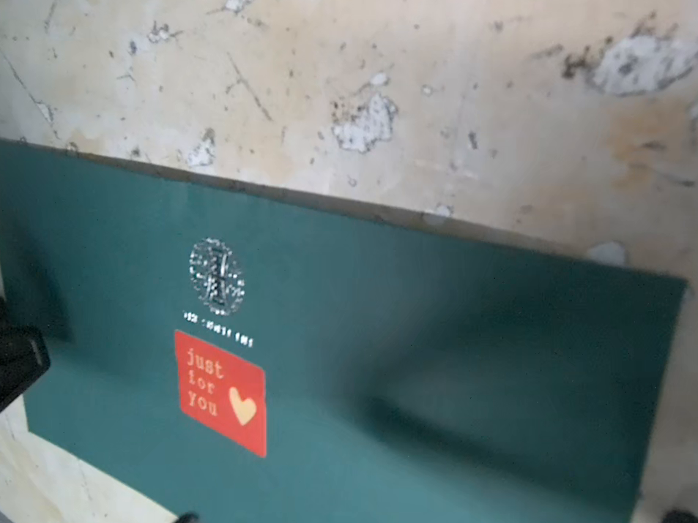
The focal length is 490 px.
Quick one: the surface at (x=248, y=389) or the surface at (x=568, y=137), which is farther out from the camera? From the camera's viewpoint, the farther of the surface at (x=568, y=137) and the surface at (x=248, y=389) is the surface at (x=248, y=389).
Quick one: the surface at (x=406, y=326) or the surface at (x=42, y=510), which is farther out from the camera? From the camera's viewpoint, the farther of the surface at (x=42, y=510) and the surface at (x=406, y=326) is the surface at (x=42, y=510).
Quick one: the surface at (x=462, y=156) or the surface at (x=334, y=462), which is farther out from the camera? From the camera's viewpoint, the farther of the surface at (x=334, y=462) and the surface at (x=462, y=156) is the surface at (x=334, y=462).
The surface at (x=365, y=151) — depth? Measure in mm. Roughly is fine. In this image, the depth of the surface at (x=365, y=151) is roughly 106 mm.
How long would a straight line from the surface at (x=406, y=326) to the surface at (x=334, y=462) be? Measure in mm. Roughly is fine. Going straight from the surface at (x=406, y=326) to the surface at (x=334, y=462) covers 44 mm.
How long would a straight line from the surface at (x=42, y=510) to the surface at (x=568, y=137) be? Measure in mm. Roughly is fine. The Euclidean distance from the surface at (x=42, y=510) to the surface at (x=568, y=137) measures 259 mm.
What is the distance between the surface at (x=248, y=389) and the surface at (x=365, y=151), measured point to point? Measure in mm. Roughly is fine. Measured in 3D, the distance from the surface at (x=248, y=389) to the surface at (x=365, y=151) is 72 mm.
